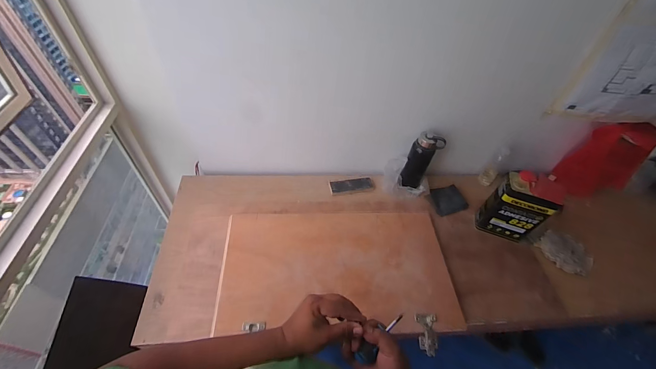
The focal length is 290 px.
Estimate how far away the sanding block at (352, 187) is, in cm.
117.5
